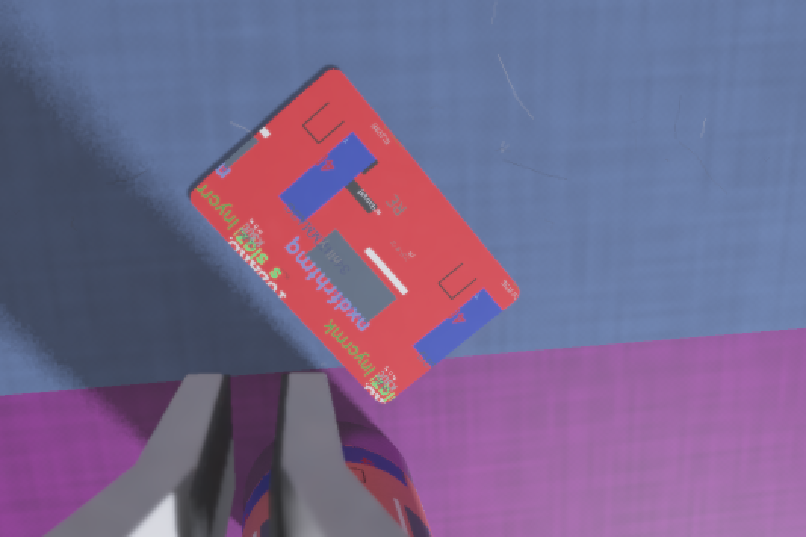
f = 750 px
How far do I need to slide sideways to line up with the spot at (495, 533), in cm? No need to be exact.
7 cm to the right
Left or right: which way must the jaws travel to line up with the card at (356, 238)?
Right
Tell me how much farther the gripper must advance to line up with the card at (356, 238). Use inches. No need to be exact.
4 in
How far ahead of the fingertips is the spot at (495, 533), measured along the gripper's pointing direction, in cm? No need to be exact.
11 cm
